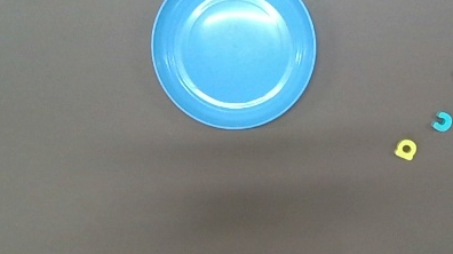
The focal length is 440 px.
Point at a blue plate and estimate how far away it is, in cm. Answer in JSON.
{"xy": [232, 40], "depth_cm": 54.9}
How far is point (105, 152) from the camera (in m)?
0.573
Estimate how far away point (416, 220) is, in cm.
59.4
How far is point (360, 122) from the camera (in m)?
0.573
